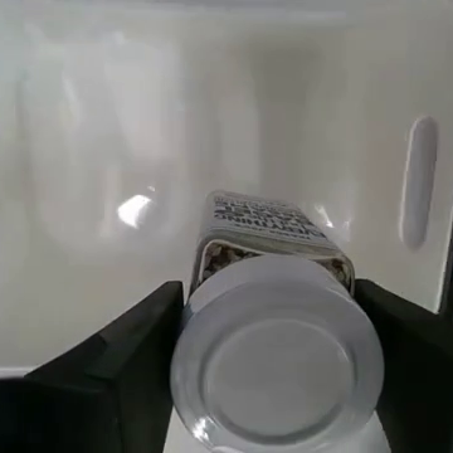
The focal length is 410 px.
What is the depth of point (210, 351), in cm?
8.4
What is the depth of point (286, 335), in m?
0.084
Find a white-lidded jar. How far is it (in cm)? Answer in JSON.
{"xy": [279, 371], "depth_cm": 8.7}
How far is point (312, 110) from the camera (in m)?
0.226
